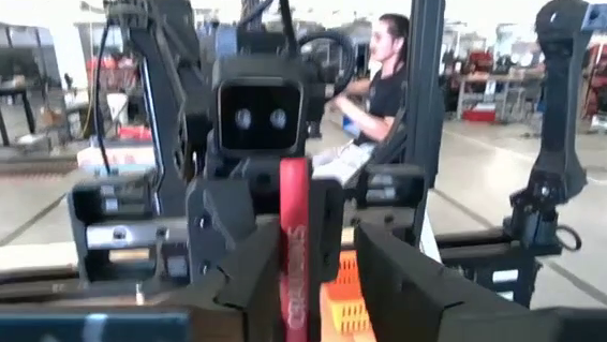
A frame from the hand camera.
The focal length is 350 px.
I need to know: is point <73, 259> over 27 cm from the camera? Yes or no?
yes
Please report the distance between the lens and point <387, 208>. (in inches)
About 7.2 in from the camera.
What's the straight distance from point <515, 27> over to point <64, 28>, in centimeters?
Straight line: 599.4 cm.
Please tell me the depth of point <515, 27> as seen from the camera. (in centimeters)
I'd estimate 468.4 cm.
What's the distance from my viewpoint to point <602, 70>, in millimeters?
Around 4844 mm.
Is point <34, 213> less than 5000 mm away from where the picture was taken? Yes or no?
yes
